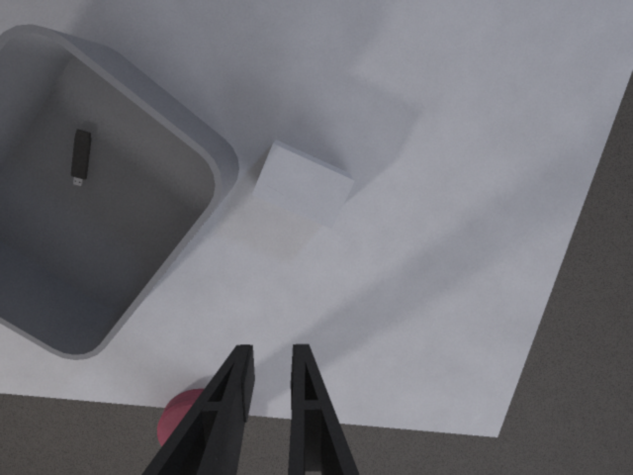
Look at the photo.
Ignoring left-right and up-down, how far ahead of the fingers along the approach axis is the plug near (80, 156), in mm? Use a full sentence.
The fingertips would draw level with the plug near (80, 156) after a forward move of 243 millimeters.
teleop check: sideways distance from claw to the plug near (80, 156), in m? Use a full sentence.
The side-to-side move that centers the gripper on the plug near (80, 156) is 0.181 meters to the left.
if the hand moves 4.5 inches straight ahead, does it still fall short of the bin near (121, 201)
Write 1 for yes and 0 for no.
1
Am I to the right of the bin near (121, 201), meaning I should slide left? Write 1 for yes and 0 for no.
1
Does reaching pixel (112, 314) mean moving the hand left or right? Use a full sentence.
The side of the gripper that pixel (112, 314) is on is the left.
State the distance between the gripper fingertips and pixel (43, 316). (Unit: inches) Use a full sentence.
The straight-line distance between the gripper tips and pixel (43, 316) is 12.0 inches.
